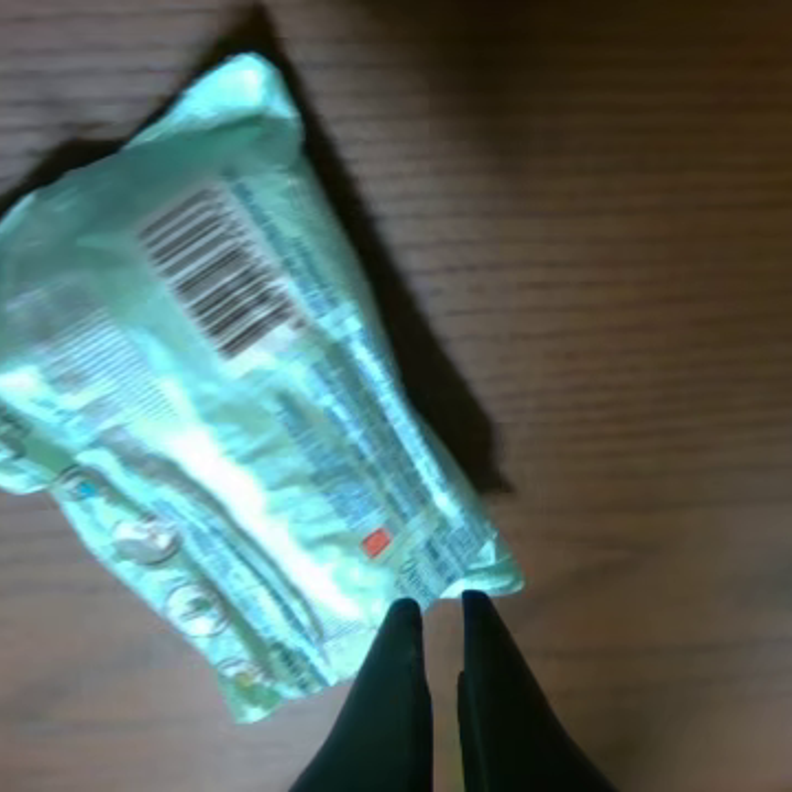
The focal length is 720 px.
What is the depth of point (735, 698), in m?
0.264
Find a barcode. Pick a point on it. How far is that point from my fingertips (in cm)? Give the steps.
Where the fingertips would meet: pixel (421, 655), depth ≈ 9.5 cm
Barcode: pixel (196, 243), depth ≈ 10.6 cm
Ahead = object depth − fingertip depth = 10.6 − 9.5 = 1.1 cm
Right of the fingertips ≈ -3.3 cm
Down from the fingertips ≈ -5.7 cm
Total distance = √(ahead² + right² + down²) = √(1.1² + (-3.3)² + (-5.7)²) = 6.7 cm
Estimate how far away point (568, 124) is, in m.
0.125
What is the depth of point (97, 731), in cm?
21.4
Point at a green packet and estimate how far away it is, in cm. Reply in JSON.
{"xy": [137, 366], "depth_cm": 10.7}
